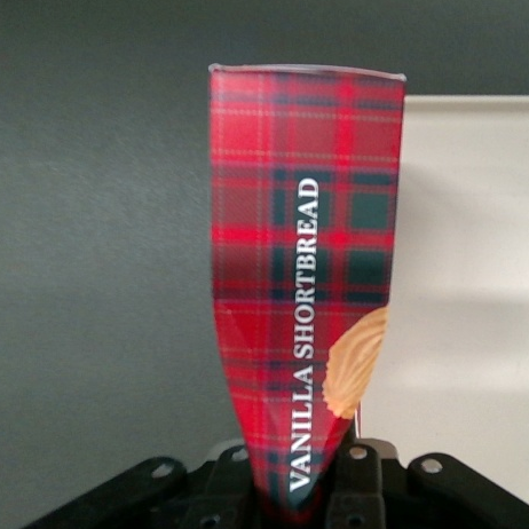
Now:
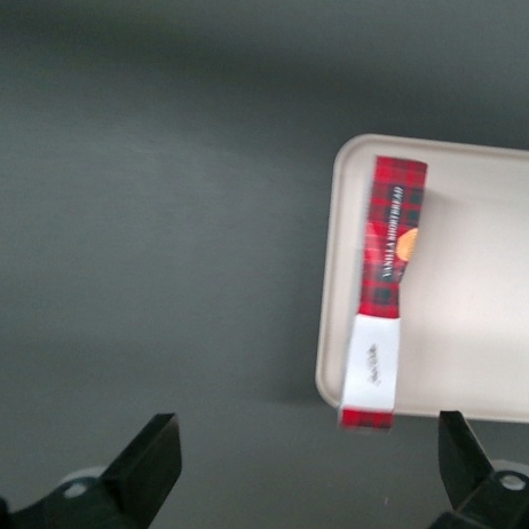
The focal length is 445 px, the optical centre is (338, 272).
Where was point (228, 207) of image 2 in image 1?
[61, 260]
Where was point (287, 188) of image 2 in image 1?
[165, 213]
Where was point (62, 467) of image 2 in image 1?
out of view
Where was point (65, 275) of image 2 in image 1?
out of view
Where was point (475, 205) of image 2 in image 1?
[508, 206]
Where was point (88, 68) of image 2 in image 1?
out of view
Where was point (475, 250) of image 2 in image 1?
[516, 286]
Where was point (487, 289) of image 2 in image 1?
out of view
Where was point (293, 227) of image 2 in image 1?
[184, 282]
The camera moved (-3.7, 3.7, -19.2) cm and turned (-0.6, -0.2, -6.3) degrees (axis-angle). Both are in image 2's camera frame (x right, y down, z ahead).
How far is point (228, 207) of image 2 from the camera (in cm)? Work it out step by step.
In image 1: (61, 260)
Lens distortion: small
Corrected for the turn = (61, 260) rotated by (0.6, 0.2, 6.3) degrees = (66, 225)
Shift in x = 66 - 228 = -162 px
Pixels from centre = 66 - 338 = -272 px
Depth = (focal length × move right - pixels from centre × move ahead) / shift = (445 × (-3.7) - (-272) × (-19.2)) / (-162) = (-1646.5 - 5222.4) / (-162) = -6868.9 / (-162) = 42.4 cm
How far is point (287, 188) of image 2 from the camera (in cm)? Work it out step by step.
In image 1: (165, 213)
Lens distortion: small
Corrected for the turn = (165, 213) rotated by (0.6, 0.2, 6.3) degrees = (174, 190)
Shift in x = 174 - 287 = -113 px
Pixels from centre = 174 - 338 = -164 px
Depth = (focal length × move right - pixels from centre × move ahead) / shift = (445 × (-3.7) - (-164) × (-19.2)) / (-113) = (-1646.5 - 3148.8) / (-113) = -4795.3 / (-113) = 42.4 cm
